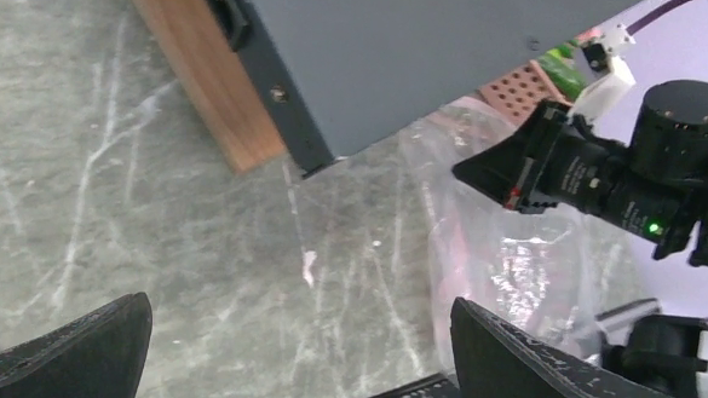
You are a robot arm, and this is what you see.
<question>Would you say the wooden board at column 188, row 42 is left or right of the gripper?</question>
<answer>Left</answer>
<question>How far off is the wooden board at column 188, row 42 from whoever took this picture?</question>
<answer>16.5 inches</answer>
